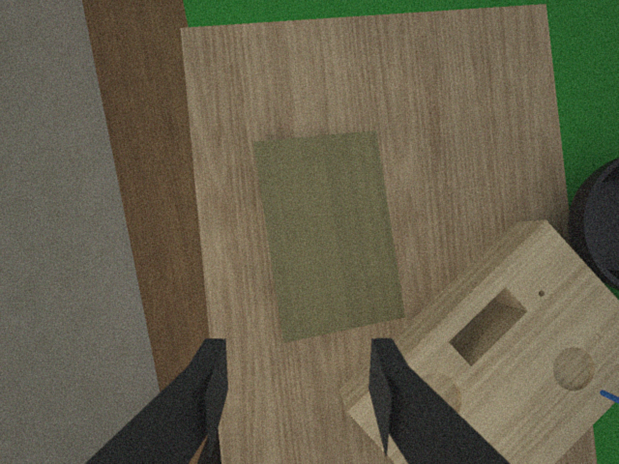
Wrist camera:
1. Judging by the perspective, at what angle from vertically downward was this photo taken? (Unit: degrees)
~4 deg
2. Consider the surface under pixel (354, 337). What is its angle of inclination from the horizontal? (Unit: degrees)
~0 deg
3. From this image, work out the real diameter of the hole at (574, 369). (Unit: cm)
~3.1 cm
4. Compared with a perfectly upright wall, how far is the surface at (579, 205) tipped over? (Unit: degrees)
~5 deg
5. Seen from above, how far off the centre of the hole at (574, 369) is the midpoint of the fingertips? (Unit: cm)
~20.4 cm
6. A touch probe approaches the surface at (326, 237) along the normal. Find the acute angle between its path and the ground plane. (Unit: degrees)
~80 deg
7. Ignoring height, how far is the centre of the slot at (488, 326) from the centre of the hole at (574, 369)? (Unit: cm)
~6.9 cm
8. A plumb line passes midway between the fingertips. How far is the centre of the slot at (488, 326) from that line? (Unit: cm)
~13.8 cm
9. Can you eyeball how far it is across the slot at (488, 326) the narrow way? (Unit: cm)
~2.4 cm
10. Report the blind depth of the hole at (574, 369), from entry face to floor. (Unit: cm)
~0.5 cm
